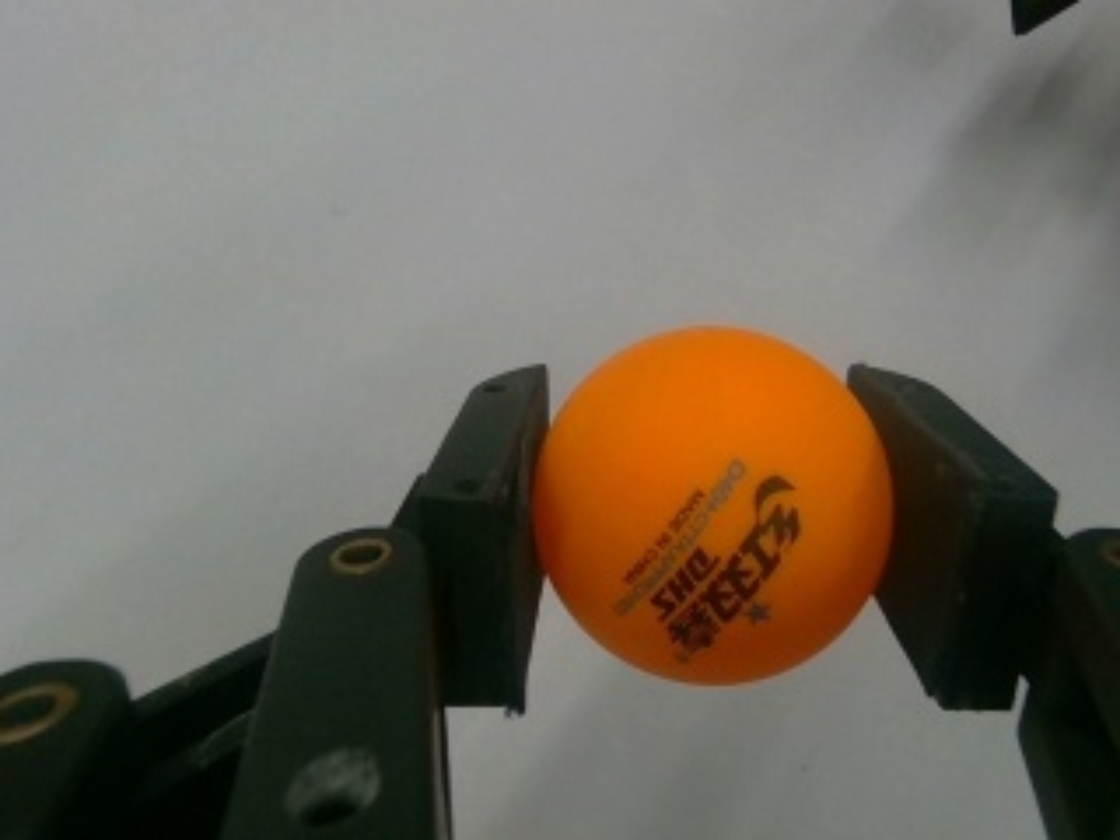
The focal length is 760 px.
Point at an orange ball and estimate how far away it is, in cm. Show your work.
Position in the image: (715, 484)
Edge pixels: (587, 378), (839, 631)
Size in pixels = √((839 − 587)² + (631 − 378)²) = 357 px
Physical size ≈ 4.1 cm
Distance from the camera = focal length × physical size ÷ size in pixels = 760 × 4.1 ÷ 357 = 8.7 cm
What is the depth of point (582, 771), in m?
0.163
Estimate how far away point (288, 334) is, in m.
0.192
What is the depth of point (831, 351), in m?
0.222
